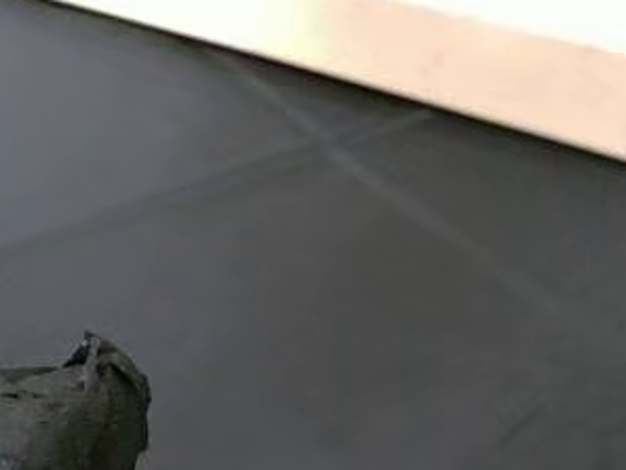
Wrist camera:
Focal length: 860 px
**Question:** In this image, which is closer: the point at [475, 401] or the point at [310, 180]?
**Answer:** The point at [475, 401].

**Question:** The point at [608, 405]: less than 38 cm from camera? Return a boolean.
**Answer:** True

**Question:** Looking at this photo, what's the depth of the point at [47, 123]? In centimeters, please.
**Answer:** 28.9 cm.

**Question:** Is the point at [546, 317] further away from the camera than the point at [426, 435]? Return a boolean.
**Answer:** True

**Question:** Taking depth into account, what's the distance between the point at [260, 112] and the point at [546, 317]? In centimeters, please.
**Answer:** 12.6 cm.

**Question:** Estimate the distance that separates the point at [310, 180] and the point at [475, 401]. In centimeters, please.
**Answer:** 9.4 cm.

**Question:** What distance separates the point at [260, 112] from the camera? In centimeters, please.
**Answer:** 29.0 cm.

